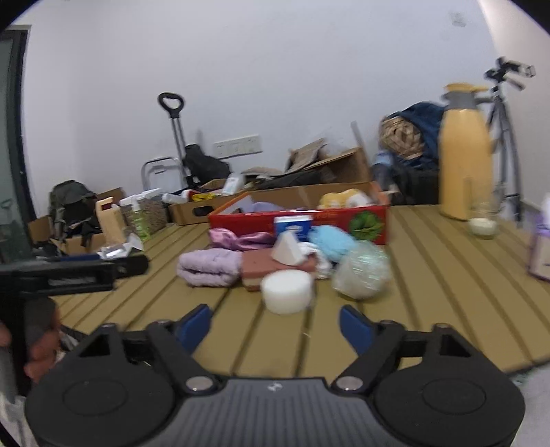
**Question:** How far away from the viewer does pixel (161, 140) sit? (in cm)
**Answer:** About 123.4 centimeters from the camera.

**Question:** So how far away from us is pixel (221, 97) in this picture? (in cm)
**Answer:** It's roughly 109.0 centimeters from the lens.

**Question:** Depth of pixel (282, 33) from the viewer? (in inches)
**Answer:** That's 35.2 inches.

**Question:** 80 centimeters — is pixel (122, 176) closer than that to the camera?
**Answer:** No

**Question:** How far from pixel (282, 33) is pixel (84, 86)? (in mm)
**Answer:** I get 1398 millimeters.

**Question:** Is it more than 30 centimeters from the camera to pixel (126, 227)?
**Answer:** Yes

